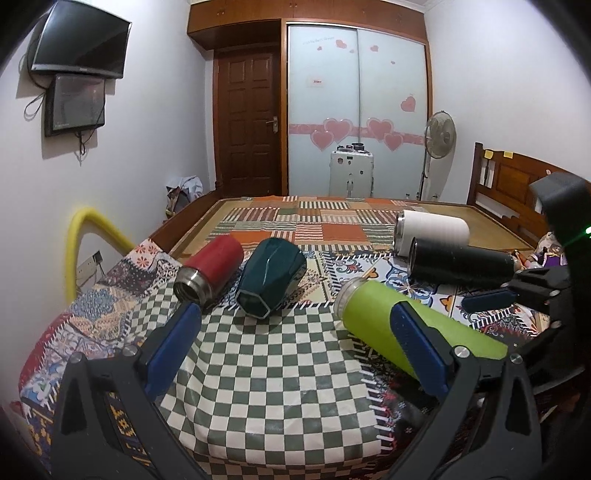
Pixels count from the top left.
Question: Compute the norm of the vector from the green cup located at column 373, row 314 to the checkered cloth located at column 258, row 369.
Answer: approximately 11.9 cm

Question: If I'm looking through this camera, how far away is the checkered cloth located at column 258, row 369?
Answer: approximately 18.8 cm

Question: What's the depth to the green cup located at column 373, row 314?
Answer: approximately 18.5 cm

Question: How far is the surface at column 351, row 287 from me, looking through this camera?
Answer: approximately 21.5 cm

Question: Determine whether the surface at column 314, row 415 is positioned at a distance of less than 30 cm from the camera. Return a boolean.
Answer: true

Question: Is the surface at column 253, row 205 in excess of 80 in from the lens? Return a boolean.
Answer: false

